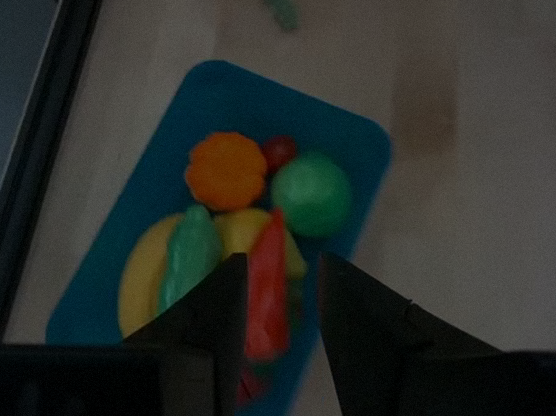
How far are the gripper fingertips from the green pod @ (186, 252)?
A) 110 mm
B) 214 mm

A)

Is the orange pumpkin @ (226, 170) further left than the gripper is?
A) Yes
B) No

A)

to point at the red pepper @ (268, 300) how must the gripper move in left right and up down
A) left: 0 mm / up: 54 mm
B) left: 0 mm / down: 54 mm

B)

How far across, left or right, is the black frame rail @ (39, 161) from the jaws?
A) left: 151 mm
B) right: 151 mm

A)

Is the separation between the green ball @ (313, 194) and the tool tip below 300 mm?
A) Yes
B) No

A)

